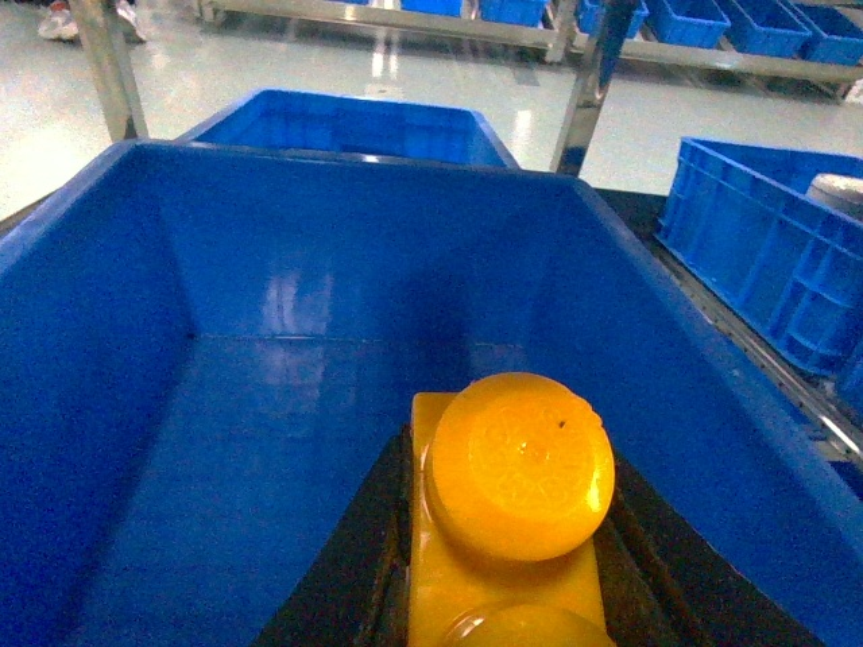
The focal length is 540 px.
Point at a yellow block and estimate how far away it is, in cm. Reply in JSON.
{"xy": [511, 472], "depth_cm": 7.0}
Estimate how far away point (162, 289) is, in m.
0.418
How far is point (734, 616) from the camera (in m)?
0.062
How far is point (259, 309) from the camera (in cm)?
47.4
